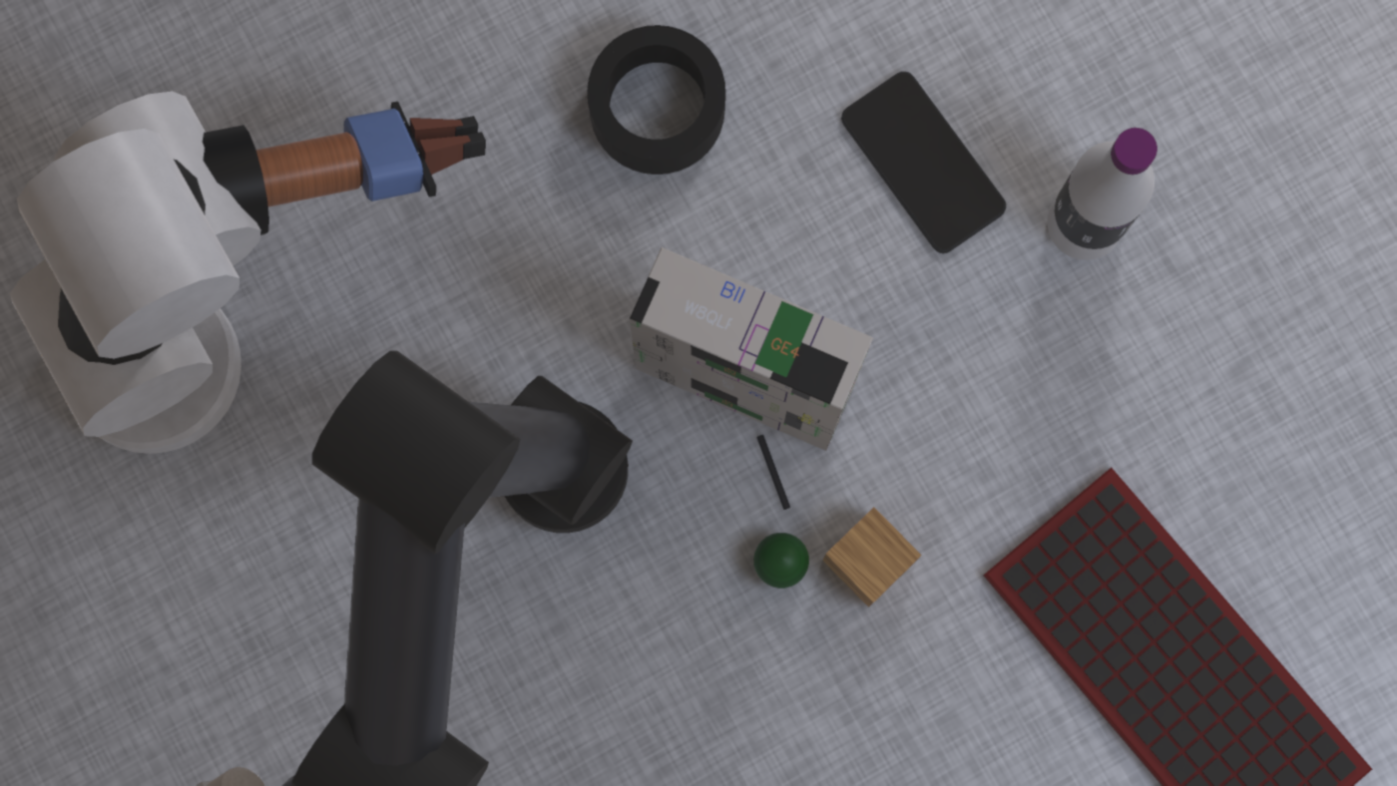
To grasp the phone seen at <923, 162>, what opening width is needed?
0.2 feet

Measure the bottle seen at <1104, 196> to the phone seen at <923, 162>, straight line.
0.7 feet

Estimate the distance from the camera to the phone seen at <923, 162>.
6.5 feet

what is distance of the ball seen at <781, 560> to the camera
6.2 feet

